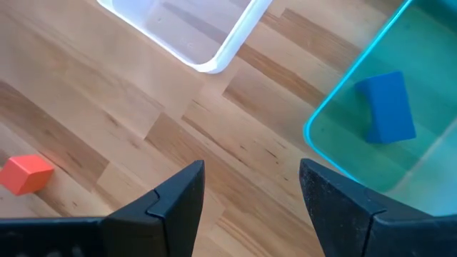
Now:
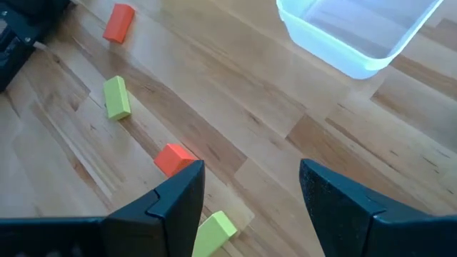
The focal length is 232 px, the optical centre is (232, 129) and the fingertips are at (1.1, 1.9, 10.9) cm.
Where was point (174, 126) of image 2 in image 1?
[27, 133]
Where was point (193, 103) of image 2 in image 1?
[45, 104]
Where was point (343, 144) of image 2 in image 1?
[199, 142]
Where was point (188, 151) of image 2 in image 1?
[47, 161]
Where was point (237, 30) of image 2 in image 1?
[85, 15]
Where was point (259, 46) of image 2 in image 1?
[110, 35]
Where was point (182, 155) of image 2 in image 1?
[31, 168]
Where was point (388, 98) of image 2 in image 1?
[238, 92]
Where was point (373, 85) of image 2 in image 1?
[224, 79]
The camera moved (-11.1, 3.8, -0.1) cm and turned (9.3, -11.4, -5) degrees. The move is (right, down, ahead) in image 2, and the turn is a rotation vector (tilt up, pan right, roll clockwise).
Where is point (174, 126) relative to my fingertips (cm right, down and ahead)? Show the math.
In image 1: (27, 133)
Lens distortion: small
Without the rotation = (27, 133) rotated by (-9.3, 11.4, 5) degrees = (95, 154)
Disparity in x = 95 - 174 = -79 px
Pixels from centre = 95 - 232 = -137 px
Depth = (focal length × move right - pixels from centre × move ahead) / disparity = (232 × (-11.1) - (-137) × (-0.1)) / (-79) = (-2575.2 - 13.7) / (-79) = -2588.9 / (-79) = 32.8 cm
Right of the camera = (x - centre x) × depth / focal length = (174 - 232) × 32.8 / 232 = -8.2 cm
Down from the camera = (y - centre y) × depth / focal length = (126 - 129) × 32.8 / 232 = -0.4 cm
Offset = (right, down, depth) - fingertips = (-8.2, -0.4, 32.8) - (1.1, 1.9, 10.9) = (-9.3, -2.3, 21.9) cm
If I closed now, would that point be between the fingertips? no
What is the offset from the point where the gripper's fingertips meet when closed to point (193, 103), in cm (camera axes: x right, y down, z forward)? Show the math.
In image 1: (45, 104)
Lens distortion: small
Without the rotation = (45, 104) rotated by (-9.3, 11.4, 5) degrees = (113, 130)
Disparity in x = 113 - 193 = -80 px
Pixels from centre = 113 - 232 = -119 px
Depth = (focal length × move right - pixels from centre × move ahead) / disparity = (232 × (-11.1) - (-119) × (-0.1)) / (-80) = (-2575.2 - 11.9) / (-80) = -2587.1 / (-80) = 32.3 cm
Right of the camera ≈ -5.3 cm
Down from the camera ≈ -3.7 cm
Offset = (right, down, depth) - fingertips = (-5.3, -3.7, 32.3) - (1.1, 1.9, 10.9) = (-6.4, -5.6, 21.4) cm
If I closed now, would that point be between the fingertips? no
